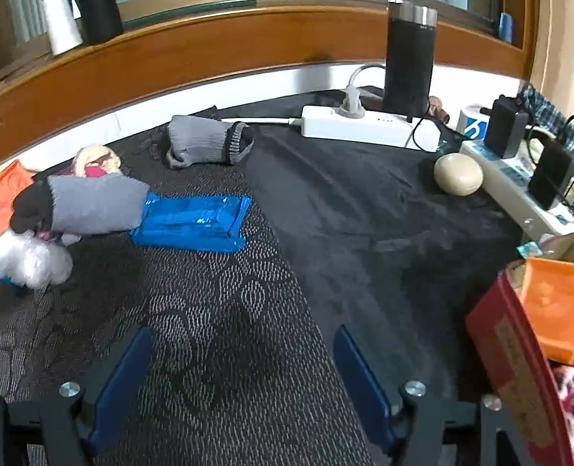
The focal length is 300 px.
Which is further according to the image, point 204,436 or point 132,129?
point 132,129

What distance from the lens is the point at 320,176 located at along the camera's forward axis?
12.15 inches

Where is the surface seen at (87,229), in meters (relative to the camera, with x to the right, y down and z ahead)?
(-0.163, -0.005, 0.207)

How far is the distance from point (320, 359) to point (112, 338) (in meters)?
0.145

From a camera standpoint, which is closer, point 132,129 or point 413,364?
point 413,364

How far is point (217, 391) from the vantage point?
156mm

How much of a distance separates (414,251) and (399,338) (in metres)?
0.083

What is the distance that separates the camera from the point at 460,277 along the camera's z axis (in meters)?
0.216

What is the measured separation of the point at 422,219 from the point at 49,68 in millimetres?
513

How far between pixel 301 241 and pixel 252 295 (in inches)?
2.48

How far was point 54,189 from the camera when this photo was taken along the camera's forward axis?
17.2cm

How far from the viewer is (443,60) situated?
0.572 meters

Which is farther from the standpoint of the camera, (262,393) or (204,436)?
(262,393)

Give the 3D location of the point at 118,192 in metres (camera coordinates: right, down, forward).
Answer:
(-0.136, -0.035, 0.215)

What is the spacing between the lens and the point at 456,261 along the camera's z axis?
0.748ft

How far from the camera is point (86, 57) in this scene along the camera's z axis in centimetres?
30.2

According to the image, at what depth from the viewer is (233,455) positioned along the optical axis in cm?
12.8
